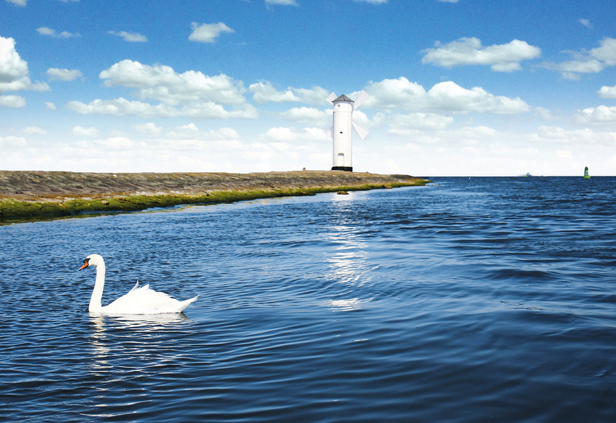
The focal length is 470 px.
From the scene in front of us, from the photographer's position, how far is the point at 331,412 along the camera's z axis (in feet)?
14.3

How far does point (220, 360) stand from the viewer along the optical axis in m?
5.89

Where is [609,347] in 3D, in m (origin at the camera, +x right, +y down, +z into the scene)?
(3.86, 1.74, 5.96)

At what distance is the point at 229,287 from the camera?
10.5 metres

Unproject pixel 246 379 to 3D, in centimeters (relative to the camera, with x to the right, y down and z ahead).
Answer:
(-69, 189, 525)

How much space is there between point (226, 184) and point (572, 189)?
2132 inches

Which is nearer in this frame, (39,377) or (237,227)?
(39,377)

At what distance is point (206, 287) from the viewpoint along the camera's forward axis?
10547 mm

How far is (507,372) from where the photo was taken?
526 centimetres

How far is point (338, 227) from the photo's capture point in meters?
23.6

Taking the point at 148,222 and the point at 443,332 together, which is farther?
the point at 148,222

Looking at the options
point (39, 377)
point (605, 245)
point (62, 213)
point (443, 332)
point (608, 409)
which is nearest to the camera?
point (608, 409)

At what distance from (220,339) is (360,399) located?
2806mm

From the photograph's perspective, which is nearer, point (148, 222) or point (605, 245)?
point (605, 245)

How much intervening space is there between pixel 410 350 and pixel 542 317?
281 centimetres

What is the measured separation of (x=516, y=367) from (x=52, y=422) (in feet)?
16.1

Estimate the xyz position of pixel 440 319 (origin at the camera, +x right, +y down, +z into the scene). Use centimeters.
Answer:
(213, 174, 751)

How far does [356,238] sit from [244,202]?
27908 millimetres

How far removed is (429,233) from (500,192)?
5238cm

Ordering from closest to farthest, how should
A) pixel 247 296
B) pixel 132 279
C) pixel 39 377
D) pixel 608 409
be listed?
pixel 608 409
pixel 39 377
pixel 247 296
pixel 132 279

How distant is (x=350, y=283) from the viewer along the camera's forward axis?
10.6 metres

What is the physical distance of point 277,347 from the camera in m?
6.35

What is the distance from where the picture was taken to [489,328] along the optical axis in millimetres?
6930
